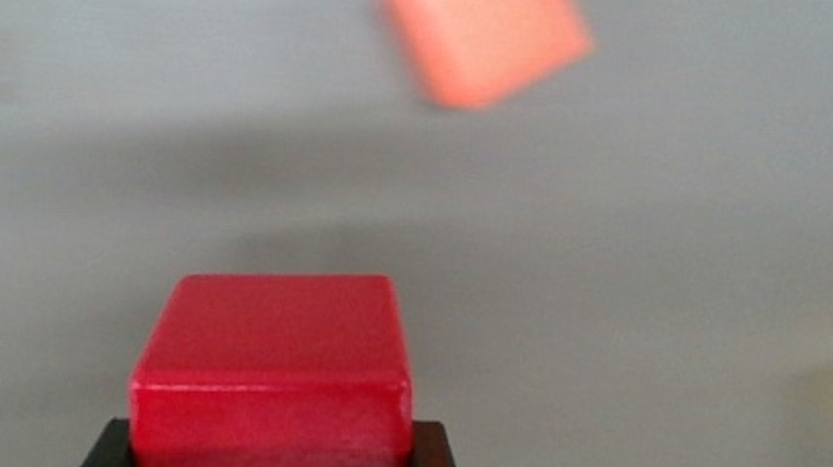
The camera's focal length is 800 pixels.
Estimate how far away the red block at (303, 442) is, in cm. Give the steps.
Actual size ≈ 5.0 cm
Opposite edges: (132, 442), (410, 442)
Apparent size = 410 - 132 = 278 px
Depth = focal length × actual size / apparent size = 800 × 5.0 / 278 = 14.4 cm
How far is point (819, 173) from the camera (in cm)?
34.7
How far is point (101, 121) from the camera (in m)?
0.32
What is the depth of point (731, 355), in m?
0.36
